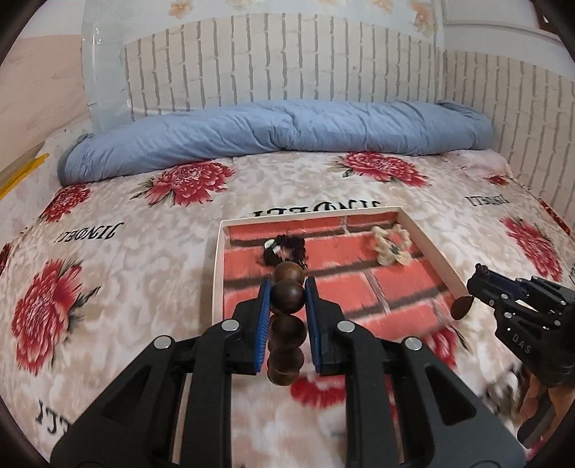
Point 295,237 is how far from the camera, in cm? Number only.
33.9

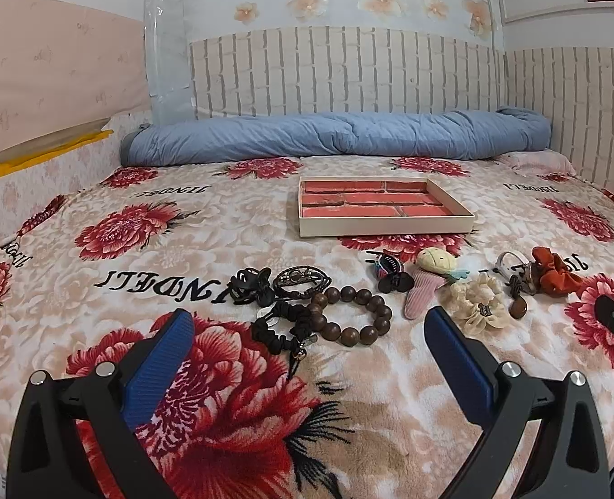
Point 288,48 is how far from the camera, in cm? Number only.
114.6

